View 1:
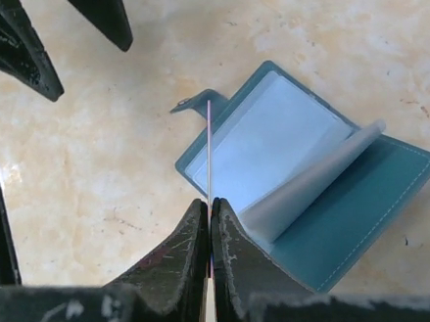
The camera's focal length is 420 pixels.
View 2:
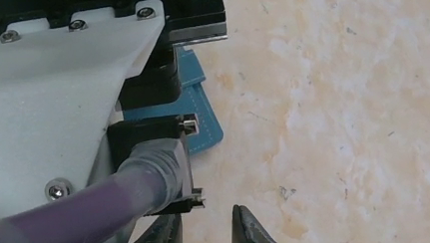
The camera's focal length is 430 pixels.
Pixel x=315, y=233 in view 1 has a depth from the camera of 9 inches.
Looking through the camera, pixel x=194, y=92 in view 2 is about 11 inches away.
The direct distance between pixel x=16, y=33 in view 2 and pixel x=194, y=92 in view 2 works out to 6 inches.
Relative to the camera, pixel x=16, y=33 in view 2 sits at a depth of 5 inches.
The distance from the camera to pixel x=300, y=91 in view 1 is 11 inches.
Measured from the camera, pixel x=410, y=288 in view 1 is 10 inches away.
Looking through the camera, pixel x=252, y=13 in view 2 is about 13 inches away.
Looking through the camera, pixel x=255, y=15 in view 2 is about 13 inches away.
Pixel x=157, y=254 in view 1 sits 4 inches from the camera.
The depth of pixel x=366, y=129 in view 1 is 9 inches.
